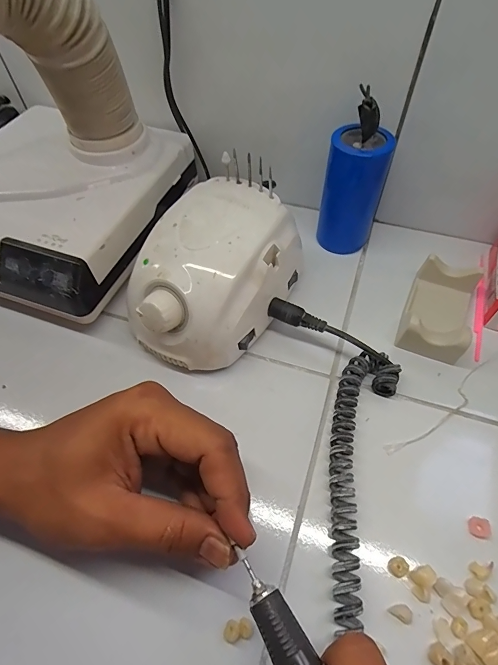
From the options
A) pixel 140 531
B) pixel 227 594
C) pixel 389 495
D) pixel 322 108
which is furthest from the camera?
pixel 322 108

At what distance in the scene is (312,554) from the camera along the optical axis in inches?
8.87

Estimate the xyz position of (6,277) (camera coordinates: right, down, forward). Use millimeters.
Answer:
(-192, -43, 293)

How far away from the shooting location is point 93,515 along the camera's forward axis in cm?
17.8

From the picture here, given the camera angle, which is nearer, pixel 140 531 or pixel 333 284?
pixel 140 531

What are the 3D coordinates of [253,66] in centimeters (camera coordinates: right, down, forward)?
(0.5, -26.6, 37.1)

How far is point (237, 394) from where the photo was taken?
0.280 m

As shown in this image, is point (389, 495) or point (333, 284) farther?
point (333, 284)

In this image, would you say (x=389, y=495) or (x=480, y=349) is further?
(x=480, y=349)

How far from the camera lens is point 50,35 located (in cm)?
23.0

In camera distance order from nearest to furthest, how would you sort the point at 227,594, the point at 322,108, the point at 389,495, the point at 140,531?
the point at 140,531 < the point at 227,594 < the point at 389,495 < the point at 322,108

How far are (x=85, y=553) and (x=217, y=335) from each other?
157 mm

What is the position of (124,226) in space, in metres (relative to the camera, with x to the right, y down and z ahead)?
(-0.103, -0.088, 0.308)

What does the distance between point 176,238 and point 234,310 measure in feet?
0.224

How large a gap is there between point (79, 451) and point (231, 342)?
4.95 inches

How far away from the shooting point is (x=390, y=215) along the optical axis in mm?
379

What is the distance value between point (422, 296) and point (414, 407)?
4.08 inches

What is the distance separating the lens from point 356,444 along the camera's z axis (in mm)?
254

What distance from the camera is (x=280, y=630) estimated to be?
163mm

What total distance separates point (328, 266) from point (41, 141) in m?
0.297

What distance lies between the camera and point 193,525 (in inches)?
7.41

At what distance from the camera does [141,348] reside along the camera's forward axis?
30.9 centimetres

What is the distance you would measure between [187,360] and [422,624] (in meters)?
0.212
